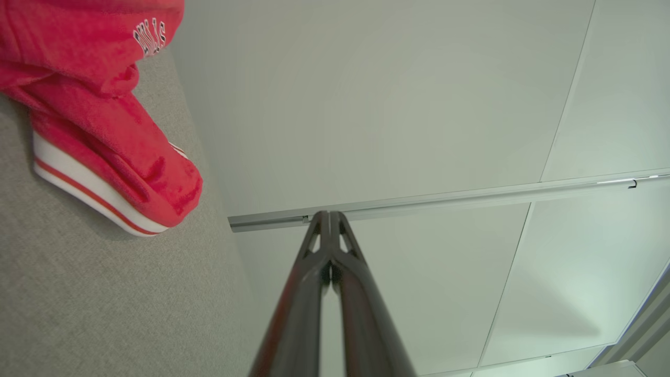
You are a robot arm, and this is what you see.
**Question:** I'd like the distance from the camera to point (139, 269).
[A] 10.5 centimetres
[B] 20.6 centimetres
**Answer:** B

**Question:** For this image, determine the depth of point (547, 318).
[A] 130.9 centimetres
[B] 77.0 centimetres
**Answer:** A

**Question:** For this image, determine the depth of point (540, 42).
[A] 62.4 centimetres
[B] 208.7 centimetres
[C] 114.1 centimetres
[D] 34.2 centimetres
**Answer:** A

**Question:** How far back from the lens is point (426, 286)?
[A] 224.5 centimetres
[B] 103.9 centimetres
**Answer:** B

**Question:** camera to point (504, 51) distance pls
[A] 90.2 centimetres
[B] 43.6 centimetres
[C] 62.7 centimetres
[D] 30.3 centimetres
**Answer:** C

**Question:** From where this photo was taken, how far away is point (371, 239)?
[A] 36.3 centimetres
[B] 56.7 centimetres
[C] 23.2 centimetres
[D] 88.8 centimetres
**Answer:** D

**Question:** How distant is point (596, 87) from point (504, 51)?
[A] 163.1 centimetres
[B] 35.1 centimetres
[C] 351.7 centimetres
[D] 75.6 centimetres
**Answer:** B

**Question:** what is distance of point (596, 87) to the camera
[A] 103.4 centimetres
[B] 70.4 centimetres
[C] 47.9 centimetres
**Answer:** B

